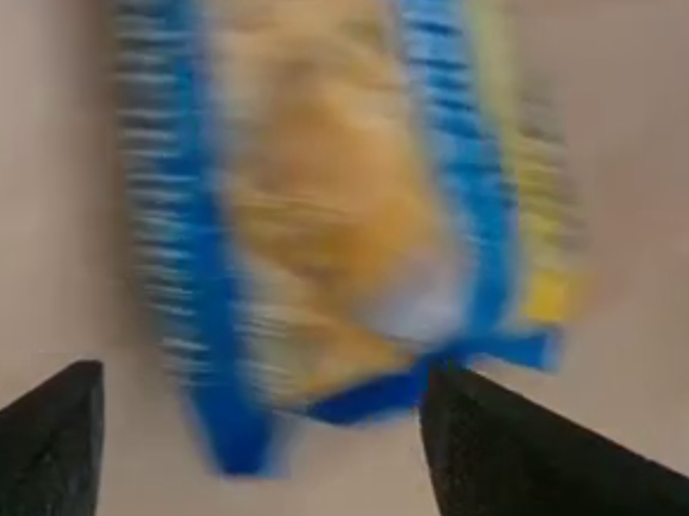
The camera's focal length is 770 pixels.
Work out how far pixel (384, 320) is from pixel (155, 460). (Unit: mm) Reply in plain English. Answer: Pixel (384, 320) and pixel (155, 460) sit about 56 millimetres from each other.
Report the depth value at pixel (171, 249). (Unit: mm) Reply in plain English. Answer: The z-distance from the camera to pixel (171, 249) is 126 millimetres.
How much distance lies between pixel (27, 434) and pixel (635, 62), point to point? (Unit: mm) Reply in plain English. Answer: The distance of pixel (27, 434) from pixel (635, 62) is about 266 millimetres.
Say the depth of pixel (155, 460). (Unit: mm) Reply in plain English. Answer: Measured from the camera, pixel (155, 460) is 155 millimetres away.
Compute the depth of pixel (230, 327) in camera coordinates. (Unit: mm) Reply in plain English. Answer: The depth of pixel (230, 327) is 132 millimetres.
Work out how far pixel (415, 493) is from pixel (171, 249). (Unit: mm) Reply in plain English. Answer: In the real scene, pixel (415, 493) and pixel (171, 249) are separated by 115 millimetres, point to point.
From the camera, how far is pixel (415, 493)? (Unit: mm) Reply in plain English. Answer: The camera is separated from pixel (415, 493) by 210 millimetres.
